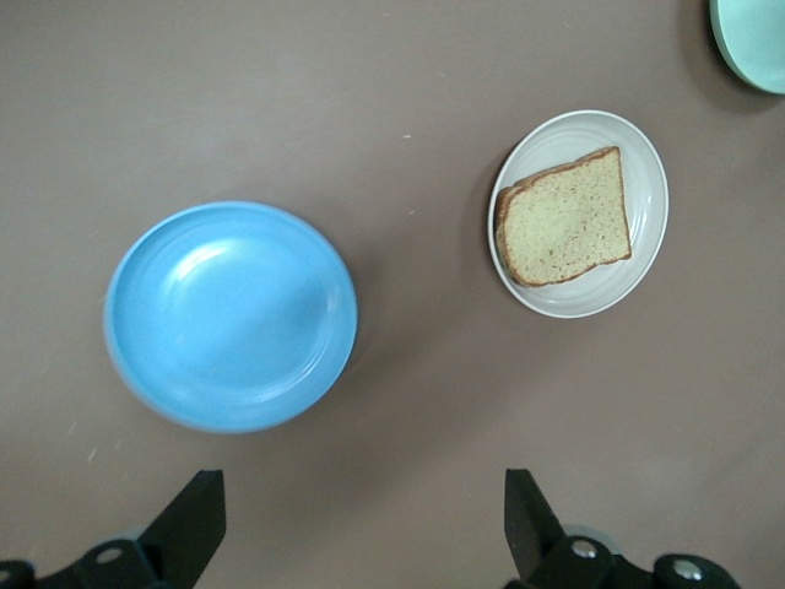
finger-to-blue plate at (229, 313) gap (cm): 28
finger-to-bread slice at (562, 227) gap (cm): 36
